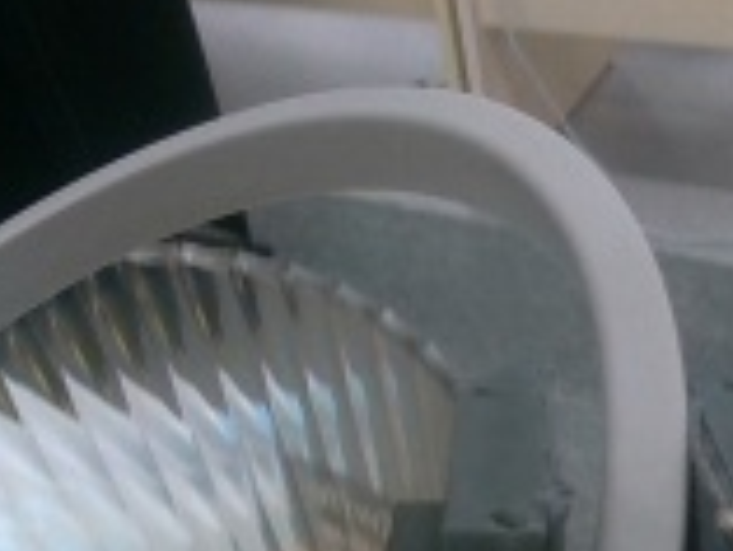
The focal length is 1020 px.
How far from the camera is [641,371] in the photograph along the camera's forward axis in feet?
0.29

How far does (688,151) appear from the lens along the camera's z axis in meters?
1.81

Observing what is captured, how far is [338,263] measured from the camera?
1.73 m

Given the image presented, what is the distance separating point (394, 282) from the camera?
1664 mm

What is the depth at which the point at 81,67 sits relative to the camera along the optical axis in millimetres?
1459

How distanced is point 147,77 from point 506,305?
1.990 ft

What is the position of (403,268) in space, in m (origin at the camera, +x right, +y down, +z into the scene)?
(0.066, -0.009, 1.688)

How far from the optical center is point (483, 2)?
160.4 centimetres

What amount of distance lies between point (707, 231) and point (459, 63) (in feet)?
1.59

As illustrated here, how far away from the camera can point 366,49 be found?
7.703ft

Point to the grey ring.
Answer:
[287,179]

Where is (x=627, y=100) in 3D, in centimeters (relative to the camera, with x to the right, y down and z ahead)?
(51.7, -34.4, 198.8)

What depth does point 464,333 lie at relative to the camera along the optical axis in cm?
153.3
